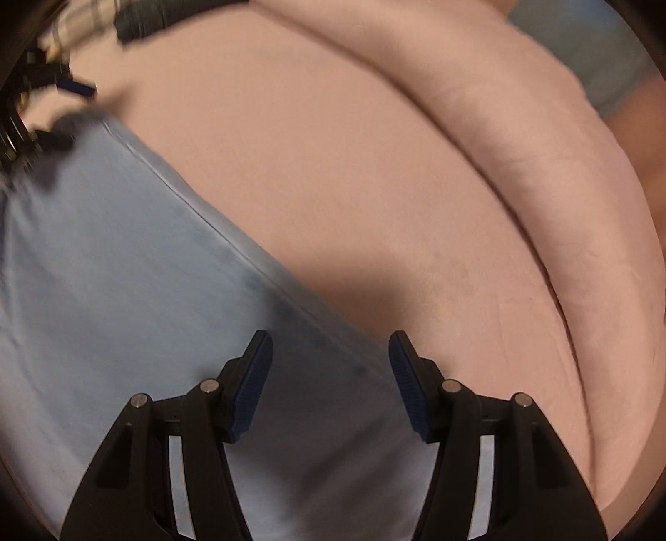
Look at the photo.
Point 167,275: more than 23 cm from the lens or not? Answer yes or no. No.
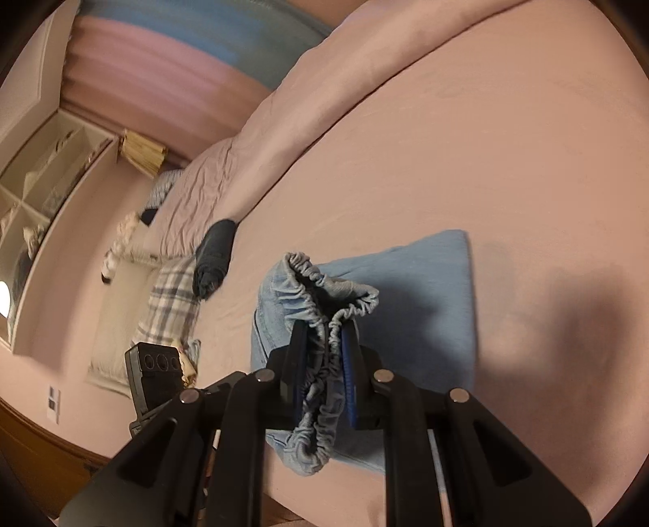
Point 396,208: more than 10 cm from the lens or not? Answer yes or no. Yes.
